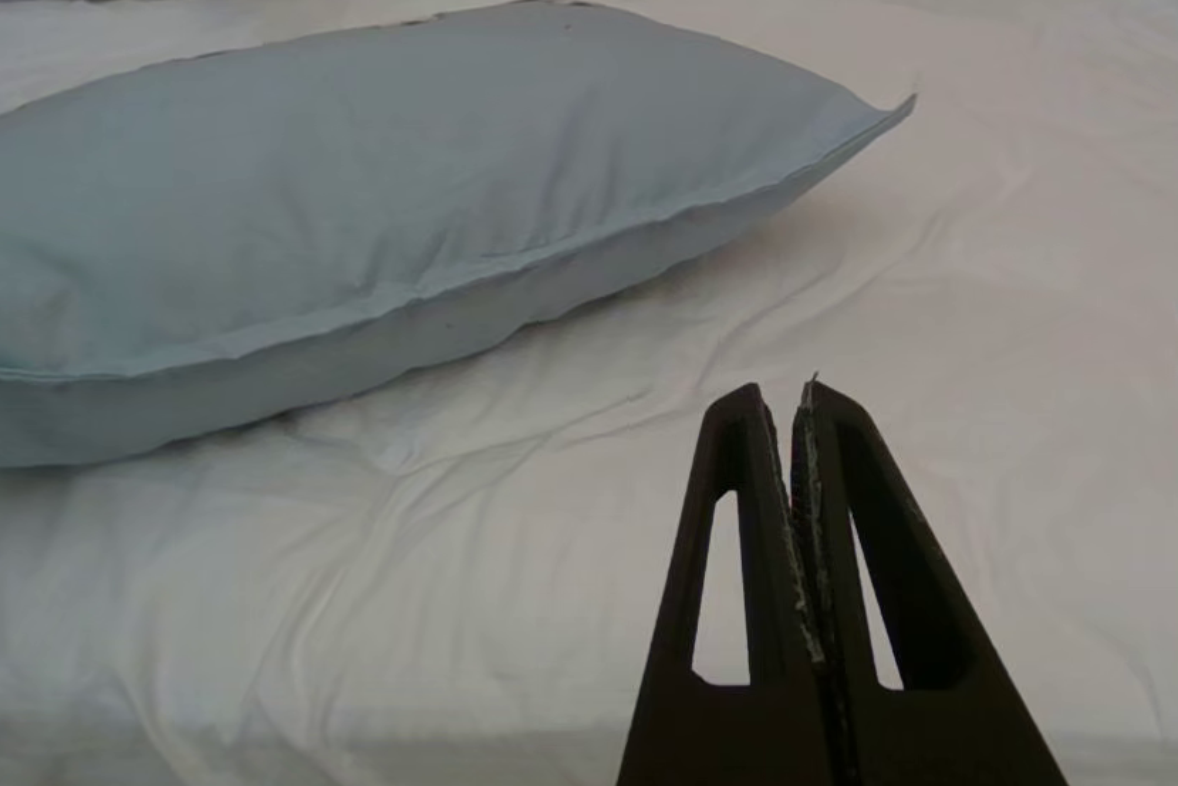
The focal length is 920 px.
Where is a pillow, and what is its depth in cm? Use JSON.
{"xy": [269, 223], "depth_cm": 41.9}
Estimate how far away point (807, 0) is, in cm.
100.2
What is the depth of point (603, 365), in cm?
53.8
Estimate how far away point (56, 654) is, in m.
0.410
